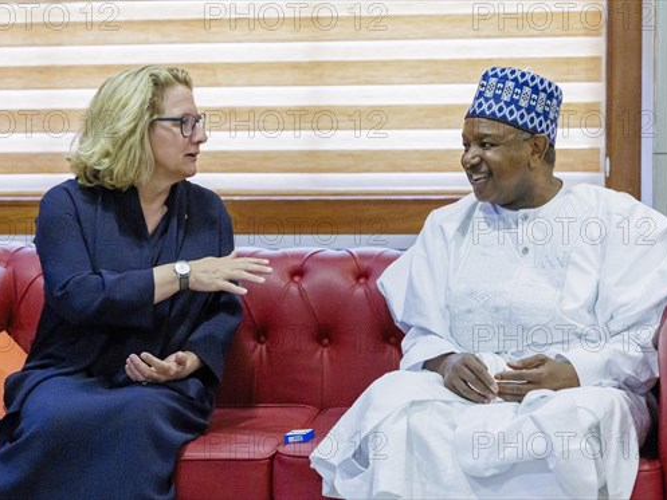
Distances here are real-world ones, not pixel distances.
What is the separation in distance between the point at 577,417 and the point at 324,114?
1.67 metres

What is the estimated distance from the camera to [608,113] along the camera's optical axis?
3611 millimetres

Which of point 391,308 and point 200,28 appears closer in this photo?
point 391,308

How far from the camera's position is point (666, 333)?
255 cm

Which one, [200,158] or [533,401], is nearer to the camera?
[533,401]

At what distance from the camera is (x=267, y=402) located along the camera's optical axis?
135 inches

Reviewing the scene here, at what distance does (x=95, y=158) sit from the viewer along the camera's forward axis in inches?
122

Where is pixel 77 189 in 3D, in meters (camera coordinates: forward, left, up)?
(3.13, 0.76, 0.18)

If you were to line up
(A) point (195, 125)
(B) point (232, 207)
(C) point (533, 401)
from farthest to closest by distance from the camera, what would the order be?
(B) point (232, 207) > (A) point (195, 125) > (C) point (533, 401)

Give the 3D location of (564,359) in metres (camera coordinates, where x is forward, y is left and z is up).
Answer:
(2.73, -0.60, -0.28)

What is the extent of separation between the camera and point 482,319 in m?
2.95

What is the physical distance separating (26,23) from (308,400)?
1.74m

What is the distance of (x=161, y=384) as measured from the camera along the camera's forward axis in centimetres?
293

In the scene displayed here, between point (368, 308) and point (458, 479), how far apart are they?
1.00m

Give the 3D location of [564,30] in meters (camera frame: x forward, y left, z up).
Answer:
(3.67, -0.80, 0.76)

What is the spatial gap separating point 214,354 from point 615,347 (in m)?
1.11

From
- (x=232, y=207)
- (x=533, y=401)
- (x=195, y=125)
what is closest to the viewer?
(x=533, y=401)

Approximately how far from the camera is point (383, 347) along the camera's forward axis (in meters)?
3.40

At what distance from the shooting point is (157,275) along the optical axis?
2942 millimetres

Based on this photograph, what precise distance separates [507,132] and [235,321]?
0.96 meters

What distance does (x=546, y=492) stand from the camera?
8.08 ft

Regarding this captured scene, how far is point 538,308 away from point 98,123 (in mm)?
1395
